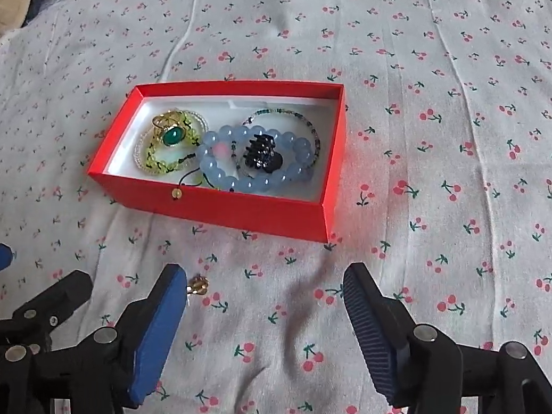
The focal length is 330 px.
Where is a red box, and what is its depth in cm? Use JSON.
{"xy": [290, 217], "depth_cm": 19.3}
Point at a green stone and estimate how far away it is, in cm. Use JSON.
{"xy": [174, 136], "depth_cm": 23.5}
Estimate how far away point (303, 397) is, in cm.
16.4
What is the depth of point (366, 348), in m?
0.087
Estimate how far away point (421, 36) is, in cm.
29.2
